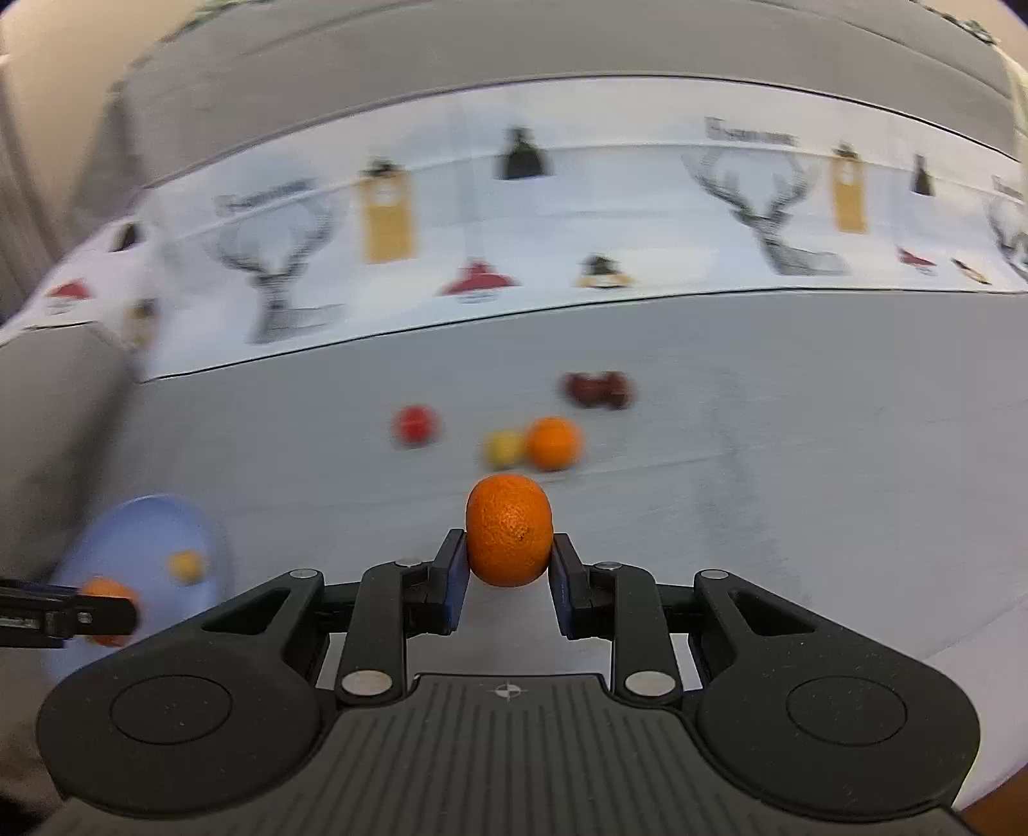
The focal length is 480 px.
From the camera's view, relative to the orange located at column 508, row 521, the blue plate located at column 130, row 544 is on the left.
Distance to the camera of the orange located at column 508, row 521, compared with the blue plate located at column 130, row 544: closer.
